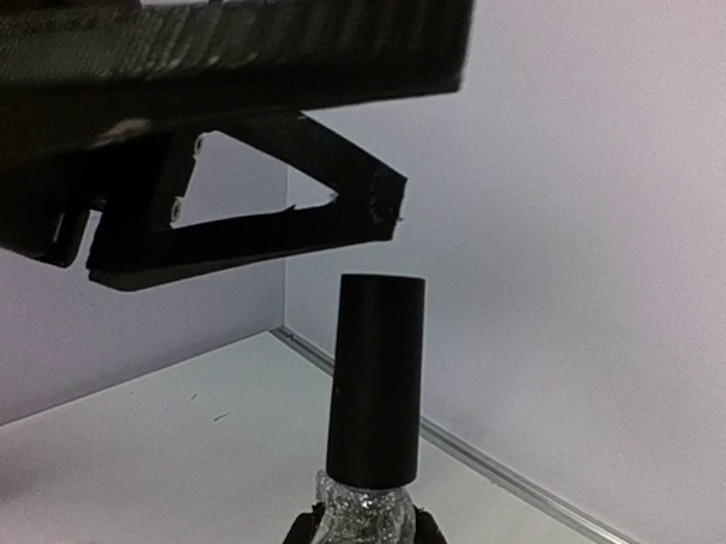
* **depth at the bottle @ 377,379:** 78 mm
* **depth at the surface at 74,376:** 620 mm
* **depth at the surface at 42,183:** 80 mm
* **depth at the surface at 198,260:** 110 mm
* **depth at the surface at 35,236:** 80 mm
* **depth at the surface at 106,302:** 632 mm
